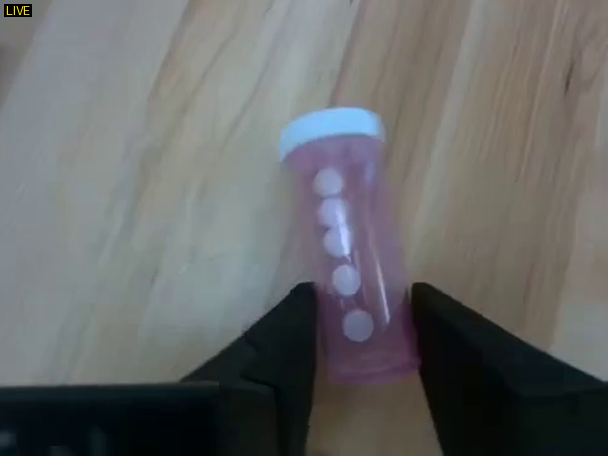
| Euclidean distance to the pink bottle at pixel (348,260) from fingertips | 2 cm |
